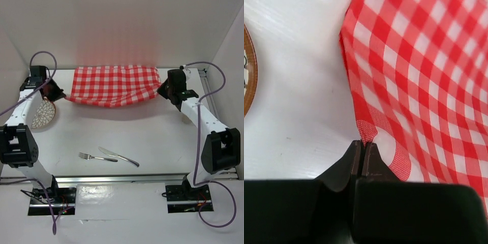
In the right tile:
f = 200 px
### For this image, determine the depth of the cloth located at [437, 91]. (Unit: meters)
0.368 meters

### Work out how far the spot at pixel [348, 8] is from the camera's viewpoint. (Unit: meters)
0.272 meters

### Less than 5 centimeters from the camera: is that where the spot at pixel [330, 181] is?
no

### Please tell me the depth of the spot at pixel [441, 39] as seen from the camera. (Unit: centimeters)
34.6 centimeters

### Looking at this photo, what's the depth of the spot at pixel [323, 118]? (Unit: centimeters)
30.1 centimeters

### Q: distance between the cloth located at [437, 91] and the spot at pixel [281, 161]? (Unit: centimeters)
29.1 centimeters

